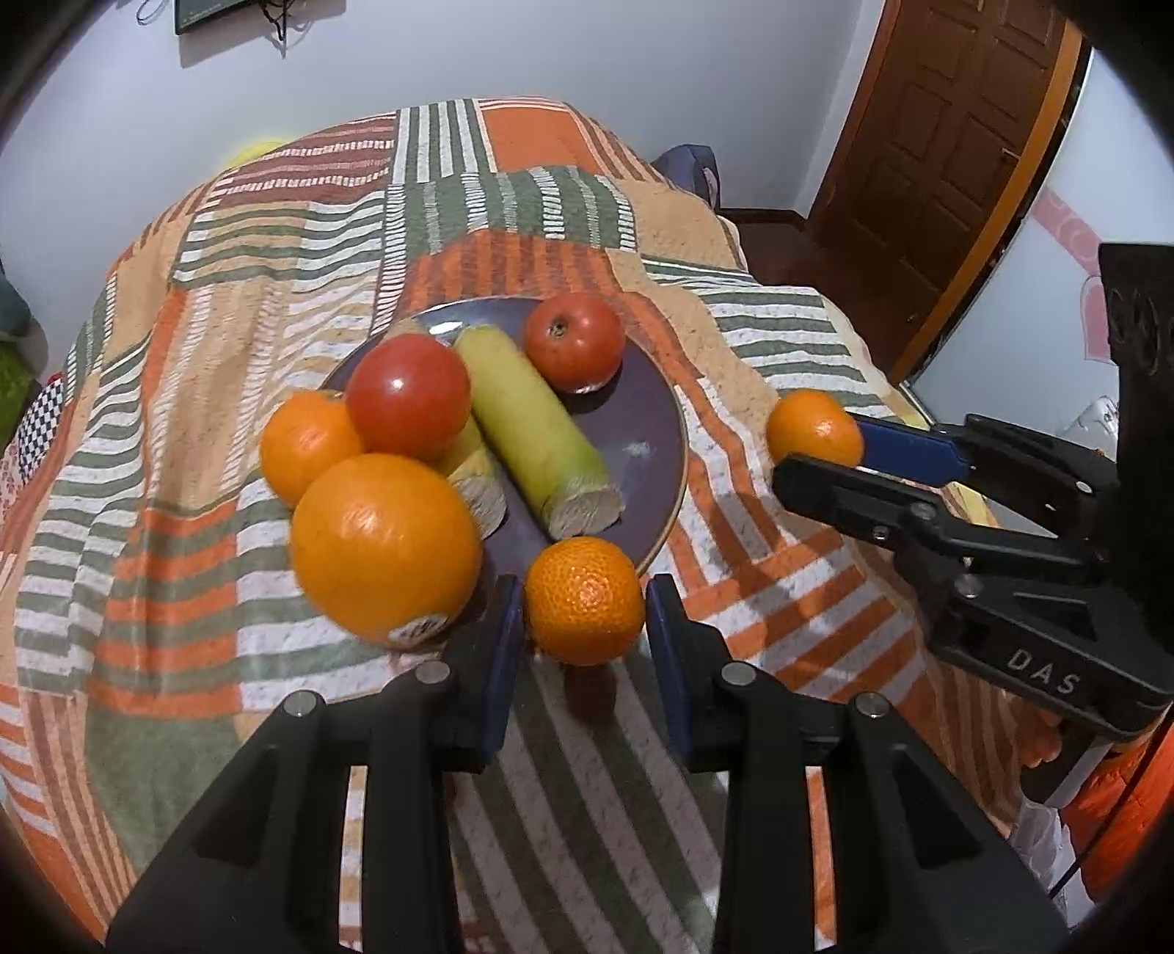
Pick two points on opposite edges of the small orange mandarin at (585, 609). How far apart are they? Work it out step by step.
True span: about 3.5 cm
Edges: (576, 537), (592, 664)
Apparent span = sqrt((592 - 576)^2 + (664 - 537)^2) = 128 px
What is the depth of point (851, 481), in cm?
10.7
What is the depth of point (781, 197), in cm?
164.8
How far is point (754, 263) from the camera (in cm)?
150.6
